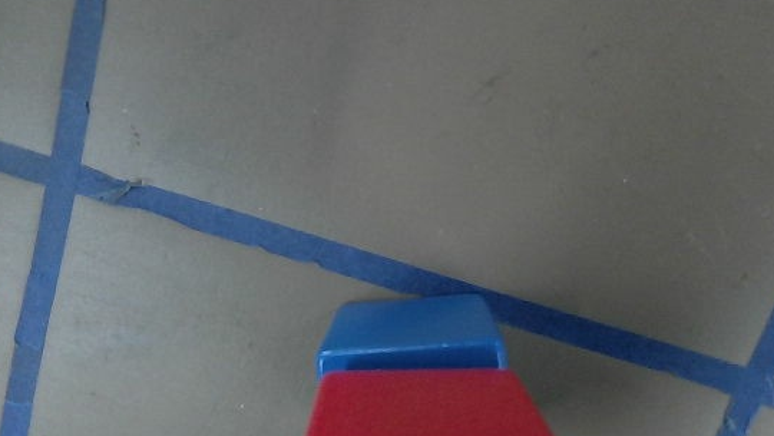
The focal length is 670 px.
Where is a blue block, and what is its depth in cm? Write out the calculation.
Location: (449, 332)
Edge pixels: (324, 339), (497, 331)
Span in the image = √((497 - 324)² + (339 - 331)²) = 173 px
Physical span ≈ 4.7 cm
Distance from the camera = focal length × physical span / span in the image = 670 × 4.7 / 173 = 18.2 cm
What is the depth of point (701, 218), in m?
0.207
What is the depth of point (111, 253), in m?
0.221
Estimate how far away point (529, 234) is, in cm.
21.1
